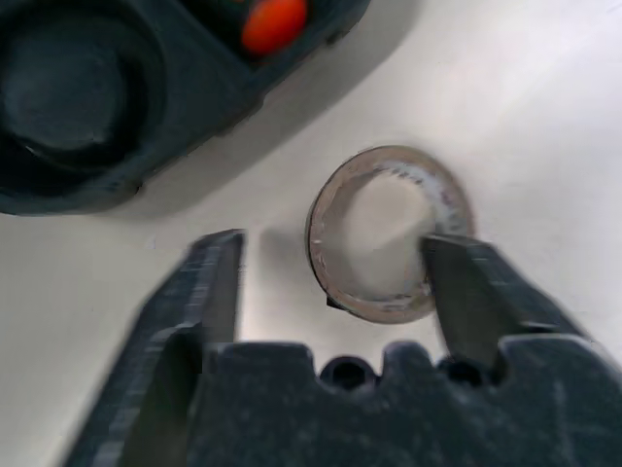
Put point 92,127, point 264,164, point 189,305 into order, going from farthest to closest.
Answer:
point 264,164
point 92,127
point 189,305

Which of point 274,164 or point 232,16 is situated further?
point 274,164

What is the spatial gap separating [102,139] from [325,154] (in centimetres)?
6.5

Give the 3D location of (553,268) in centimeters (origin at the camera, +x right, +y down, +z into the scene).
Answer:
(8.2, 1.3, 12.4)

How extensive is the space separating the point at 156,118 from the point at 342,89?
0.191 feet

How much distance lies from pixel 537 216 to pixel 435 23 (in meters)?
0.07

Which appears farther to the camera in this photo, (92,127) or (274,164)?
(274,164)

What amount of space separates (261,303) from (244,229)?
0.02m

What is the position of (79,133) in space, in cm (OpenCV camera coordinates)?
(-5.9, -2.5, 9.8)

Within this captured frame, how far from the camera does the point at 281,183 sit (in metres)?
0.12

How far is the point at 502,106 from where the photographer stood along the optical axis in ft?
0.42

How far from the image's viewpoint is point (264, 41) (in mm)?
105

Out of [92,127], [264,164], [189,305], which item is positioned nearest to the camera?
[189,305]

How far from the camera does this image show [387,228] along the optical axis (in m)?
0.12

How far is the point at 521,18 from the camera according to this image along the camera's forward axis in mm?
130

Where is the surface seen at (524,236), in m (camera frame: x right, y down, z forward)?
(0.072, 0.002, 0.124)

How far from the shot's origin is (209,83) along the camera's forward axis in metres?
0.10

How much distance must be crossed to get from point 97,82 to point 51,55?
15 millimetres

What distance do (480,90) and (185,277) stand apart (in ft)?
0.37

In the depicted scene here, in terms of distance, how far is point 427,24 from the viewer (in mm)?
127

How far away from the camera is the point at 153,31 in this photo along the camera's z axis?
0.329 ft

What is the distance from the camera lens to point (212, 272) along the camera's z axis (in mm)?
77

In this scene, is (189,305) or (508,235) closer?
(189,305)
